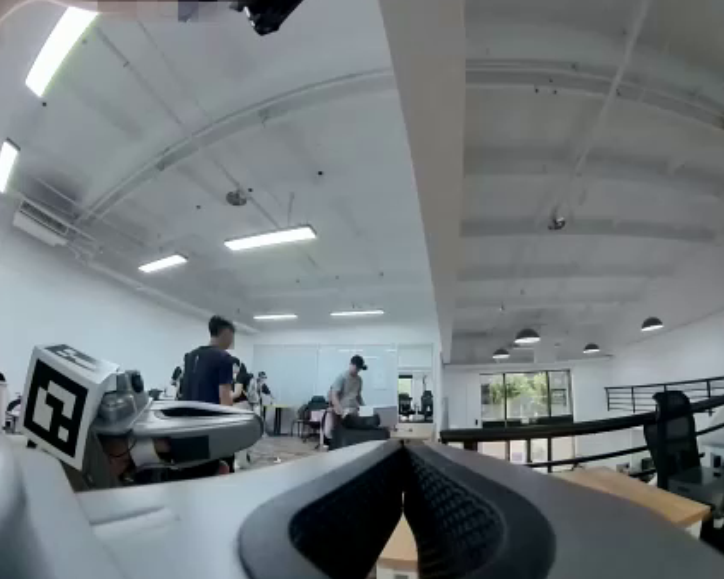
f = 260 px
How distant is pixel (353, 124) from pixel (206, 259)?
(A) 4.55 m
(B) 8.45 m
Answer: A
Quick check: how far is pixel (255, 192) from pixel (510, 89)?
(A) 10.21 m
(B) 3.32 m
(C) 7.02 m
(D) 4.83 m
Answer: B
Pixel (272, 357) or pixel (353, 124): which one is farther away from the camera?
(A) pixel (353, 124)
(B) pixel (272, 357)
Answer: B
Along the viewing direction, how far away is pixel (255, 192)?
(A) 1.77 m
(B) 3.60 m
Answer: B
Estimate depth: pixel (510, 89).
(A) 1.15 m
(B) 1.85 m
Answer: B
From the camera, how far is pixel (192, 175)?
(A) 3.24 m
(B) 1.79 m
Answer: A
